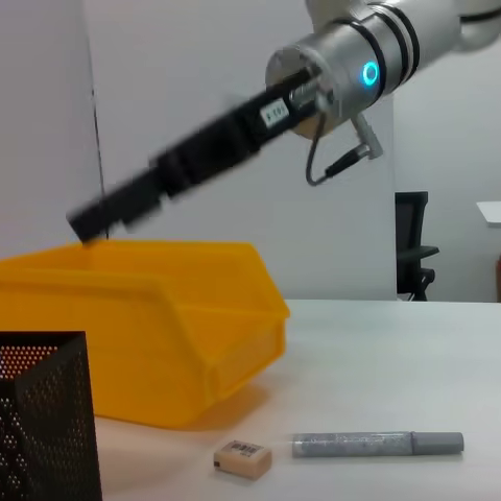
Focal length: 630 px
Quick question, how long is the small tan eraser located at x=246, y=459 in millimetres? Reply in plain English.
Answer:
36 mm or so.
